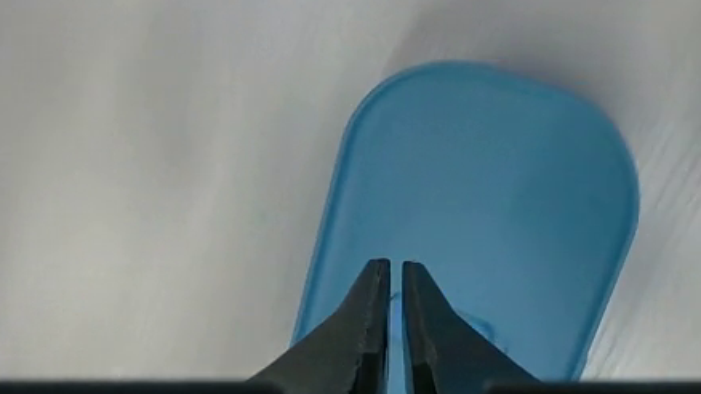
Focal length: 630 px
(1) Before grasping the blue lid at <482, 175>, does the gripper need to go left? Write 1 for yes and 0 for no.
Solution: 0
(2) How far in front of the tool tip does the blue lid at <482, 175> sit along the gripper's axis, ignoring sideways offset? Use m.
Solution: Approx. 0.057 m
